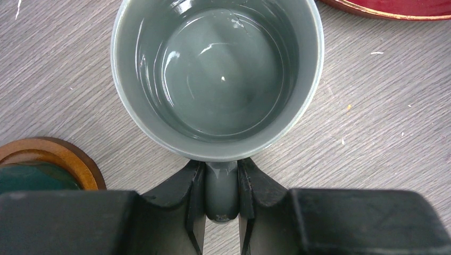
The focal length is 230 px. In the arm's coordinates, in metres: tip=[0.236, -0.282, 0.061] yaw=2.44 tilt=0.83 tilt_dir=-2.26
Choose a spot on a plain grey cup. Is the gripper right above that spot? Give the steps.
Plain grey cup: at (216, 59)
Going straight down, the gripper lands at: (221, 156)
Error right in the picture ≈ -0.002 m
Error up in the picture ≈ 0.058 m
Picture right, in the arm's axes = (cos(yaw), sin(yaw)) = (cos(2.44), sin(2.44)) = (-0.764, 0.645)
Picture up, in the arm's axes = (-sin(yaw), cos(yaw)) = (-0.645, -0.764)
Move = error right × picture right + error up × picture up = -0.002 × (-0.764, 0.645) + 0.058 × (-0.645, -0.764) = (-0.036, -0.046) m
Goal = tip + move = (0.236, -0.282) + (-0.036, -0.046) = (0.200, -0.328) m
Distance to move = √((-0.036)² + (-0.046)²) = 0.058 m
Lined up (within 0.02 m)? 0.058 ≥ 0.02, so no
